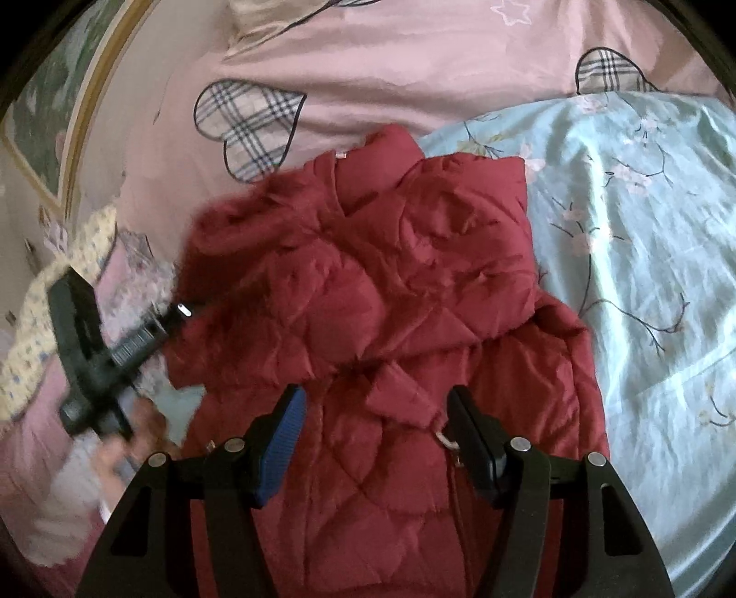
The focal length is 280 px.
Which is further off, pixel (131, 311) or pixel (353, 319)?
Pixel (131, 311)
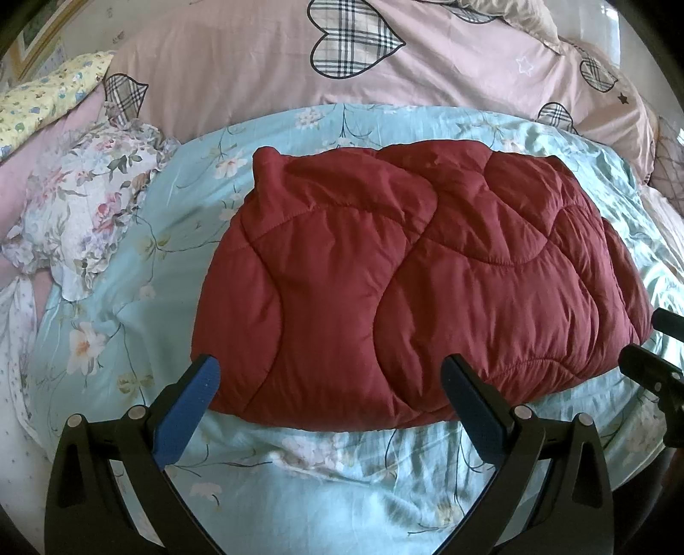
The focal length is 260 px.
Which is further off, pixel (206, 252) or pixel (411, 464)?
Pixel (206, 252)
